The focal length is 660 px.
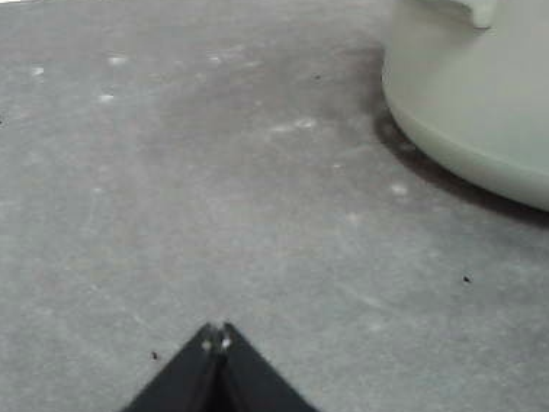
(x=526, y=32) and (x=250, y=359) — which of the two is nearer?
(x=250, y=359)

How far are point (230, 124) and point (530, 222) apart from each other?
0.19 metres

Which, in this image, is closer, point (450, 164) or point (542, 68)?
point (542, 68)

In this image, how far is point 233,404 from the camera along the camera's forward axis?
98 mm

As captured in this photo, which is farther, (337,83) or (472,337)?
(337,83)

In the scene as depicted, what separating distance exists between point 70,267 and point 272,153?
0.15 metres

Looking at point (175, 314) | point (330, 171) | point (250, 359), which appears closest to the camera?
point (250, 359)

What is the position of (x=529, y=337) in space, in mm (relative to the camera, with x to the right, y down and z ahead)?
(104, 54, 281)

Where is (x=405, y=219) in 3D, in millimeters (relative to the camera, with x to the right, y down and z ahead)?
(67, 7, 348)

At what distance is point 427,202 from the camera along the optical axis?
361 mm

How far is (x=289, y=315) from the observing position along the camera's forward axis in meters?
0.29

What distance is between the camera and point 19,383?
0.844 ft

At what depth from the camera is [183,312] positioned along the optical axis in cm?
29.1

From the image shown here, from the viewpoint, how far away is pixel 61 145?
41.4 centimetres

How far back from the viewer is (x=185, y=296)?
0.30 meters

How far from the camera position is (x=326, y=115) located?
44.5 cm

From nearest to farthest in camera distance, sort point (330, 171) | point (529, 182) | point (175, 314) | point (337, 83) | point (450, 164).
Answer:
1. point (175, 314)
2. point (529, 182)
3. point (450, 164)
4. point (330, 171)
5. point (337, 83)

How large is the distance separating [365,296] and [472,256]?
60mm

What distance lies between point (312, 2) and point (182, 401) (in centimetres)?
59.1

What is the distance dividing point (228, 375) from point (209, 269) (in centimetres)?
21.1

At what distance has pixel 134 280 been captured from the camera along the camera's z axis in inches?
12.11

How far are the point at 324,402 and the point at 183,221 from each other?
5.28 inches

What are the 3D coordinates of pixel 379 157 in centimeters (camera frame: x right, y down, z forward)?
(6.2, -2.9, 40.0)
